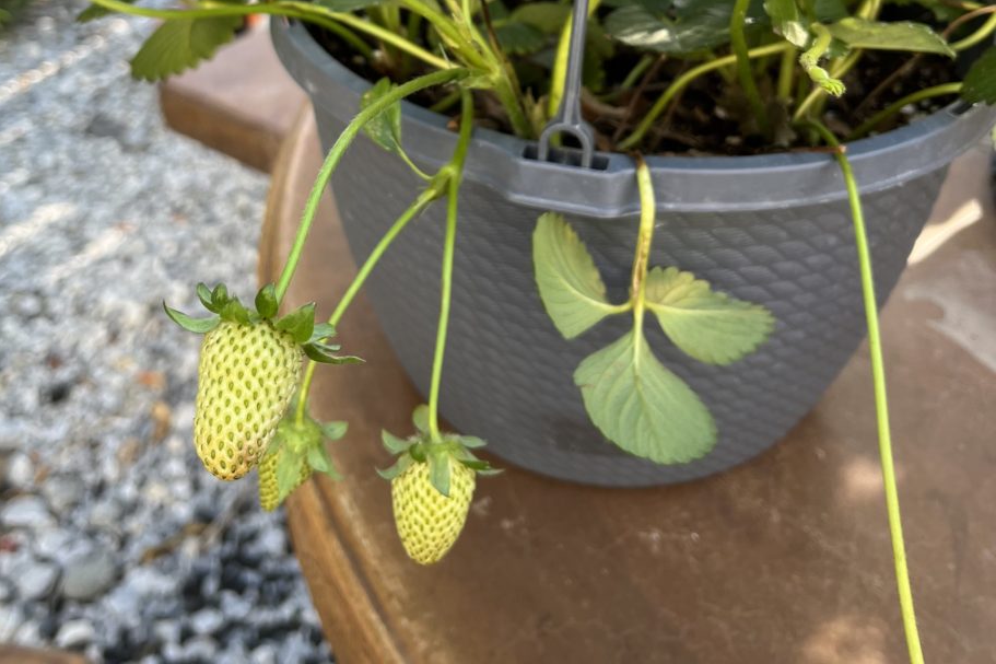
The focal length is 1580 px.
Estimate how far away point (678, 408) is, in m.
0.504
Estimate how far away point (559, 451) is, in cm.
61.3
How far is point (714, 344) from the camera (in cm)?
50.8
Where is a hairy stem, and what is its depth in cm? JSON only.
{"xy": [448, 261], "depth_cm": 50.9}
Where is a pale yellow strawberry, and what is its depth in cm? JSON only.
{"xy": [243, 394], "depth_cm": 42.5}
